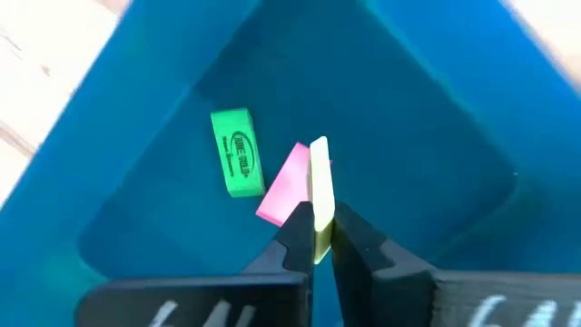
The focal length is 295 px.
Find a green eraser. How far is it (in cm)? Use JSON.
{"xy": [237, 154], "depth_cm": 15.5}
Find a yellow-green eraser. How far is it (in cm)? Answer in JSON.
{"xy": [320, 182], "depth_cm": 10.4}
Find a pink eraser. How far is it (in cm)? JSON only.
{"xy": [283, 184], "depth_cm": 16.2}
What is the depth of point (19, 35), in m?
0.15
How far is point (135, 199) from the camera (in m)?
0.18
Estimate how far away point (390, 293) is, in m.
0.05
